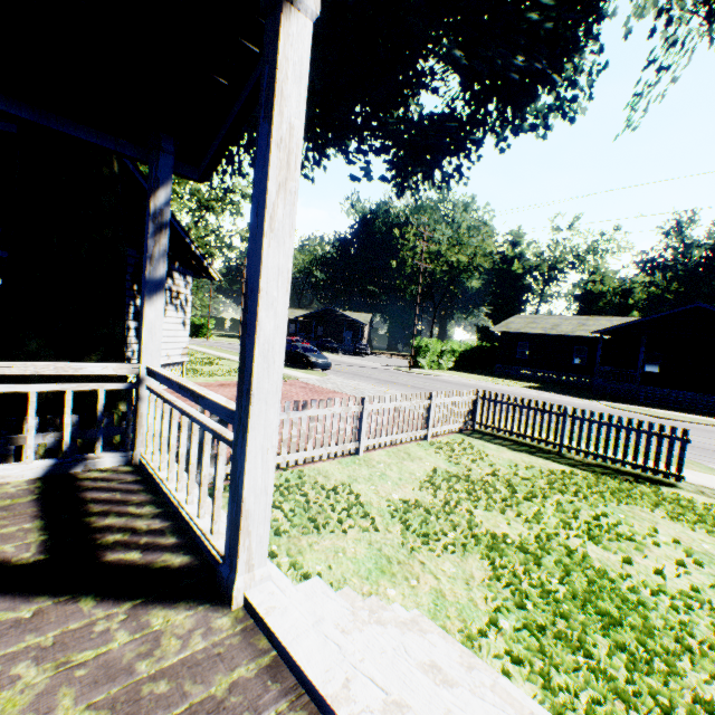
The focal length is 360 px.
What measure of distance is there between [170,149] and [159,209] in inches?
25.2

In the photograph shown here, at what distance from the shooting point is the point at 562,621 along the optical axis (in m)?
3.53

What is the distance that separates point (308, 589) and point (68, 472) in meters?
2.85

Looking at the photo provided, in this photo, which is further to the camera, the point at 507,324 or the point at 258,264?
the point at 507,324

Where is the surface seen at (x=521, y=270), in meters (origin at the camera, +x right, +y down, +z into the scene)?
(26.84, -14.20, 58.62)

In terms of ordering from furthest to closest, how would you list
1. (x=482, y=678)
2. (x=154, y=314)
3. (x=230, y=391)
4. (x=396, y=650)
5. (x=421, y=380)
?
(x=421, y=380) → (x=230, y=391) → (x=154, y=314) → (x=482, y=678) → (x=396, y=650)

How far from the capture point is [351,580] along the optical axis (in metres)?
3.82

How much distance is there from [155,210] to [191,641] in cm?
377

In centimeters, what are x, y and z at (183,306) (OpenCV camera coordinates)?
(-663, -194, 1364)

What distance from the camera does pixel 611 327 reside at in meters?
25.5

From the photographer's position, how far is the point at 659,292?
187 feet

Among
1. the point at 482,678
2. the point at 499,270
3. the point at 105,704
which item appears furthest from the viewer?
the point at 499,270

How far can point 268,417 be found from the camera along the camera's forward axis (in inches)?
81.8

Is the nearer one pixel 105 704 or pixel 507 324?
pixel 105 704

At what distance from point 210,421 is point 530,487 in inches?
253

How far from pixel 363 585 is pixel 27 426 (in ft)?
13.8

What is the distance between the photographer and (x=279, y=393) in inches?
83.1

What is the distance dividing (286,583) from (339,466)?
4965 millimetres

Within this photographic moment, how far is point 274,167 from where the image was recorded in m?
1.93

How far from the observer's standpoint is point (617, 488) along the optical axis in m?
7.14

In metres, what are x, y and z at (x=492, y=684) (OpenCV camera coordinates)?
(0.90, 2.19, 2.39)

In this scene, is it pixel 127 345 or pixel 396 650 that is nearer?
pixel 396 650

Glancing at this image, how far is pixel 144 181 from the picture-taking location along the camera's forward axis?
9.94 m
